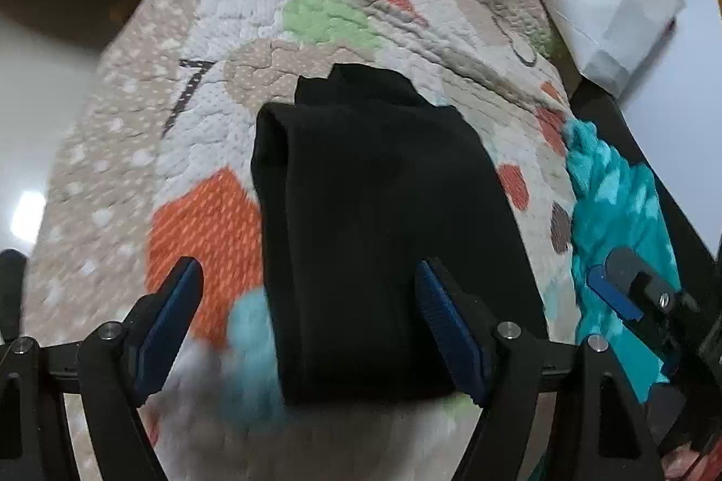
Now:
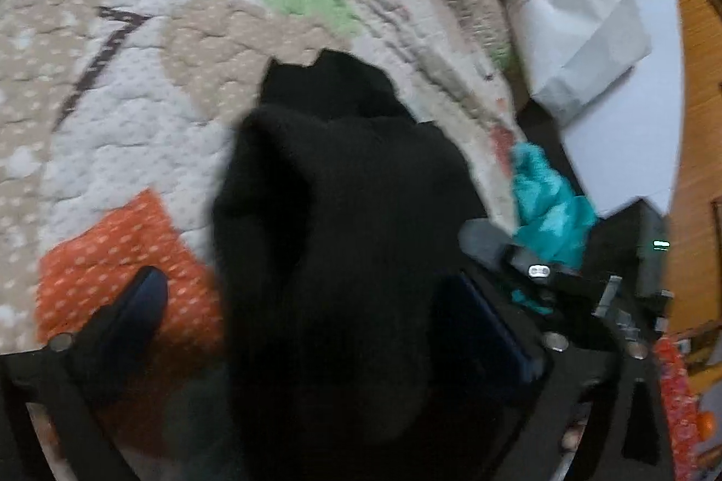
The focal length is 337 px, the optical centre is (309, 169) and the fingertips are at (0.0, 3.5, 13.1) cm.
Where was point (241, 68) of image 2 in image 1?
[282, 87]
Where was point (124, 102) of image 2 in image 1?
[205, 117]
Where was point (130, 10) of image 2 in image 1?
[201, 59]
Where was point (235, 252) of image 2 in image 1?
[268, 207]
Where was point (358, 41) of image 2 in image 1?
[381, 53]
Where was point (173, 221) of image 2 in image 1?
[243, 184]
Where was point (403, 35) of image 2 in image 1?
[425, 40]
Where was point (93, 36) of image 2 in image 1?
[180, 79]
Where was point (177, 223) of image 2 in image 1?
[246, 185]
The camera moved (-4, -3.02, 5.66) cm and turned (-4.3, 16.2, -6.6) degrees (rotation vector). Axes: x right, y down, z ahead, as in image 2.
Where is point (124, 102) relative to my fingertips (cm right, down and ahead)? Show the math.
Same point in image 1: (205, 117)
Lens distortion: too large to triangulate
Depth ~ 11.4 cm
Right of the camera ~ -7.1 cm
Down from the camera ~ -2.6 cm
From the fingertips = (right, down, depth) - fingertips = (-7.1, -2.6, 11.4) - (0.0, 3.5, 13.1) = (-7.1, -6.1, -1.7) cm
If I closed now, would that point be between the fingertips? no
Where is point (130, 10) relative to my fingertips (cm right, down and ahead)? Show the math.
Same point in image 1: (201, 59)
Lens distortion: too large to triangulate
Depth ~ 12.3 cm
Right of the camera ~ -8.0 cm
Down from the camera ~ -7.1 cm
From the fingertips = (right, down, depth) - fingertips = (-8.0, -7.1, 12.3) - (0.0, 3.5, 13.1) = (-8.0, -10.6, -0.8) cm
If I closed now, would that point be between the fingertips? no
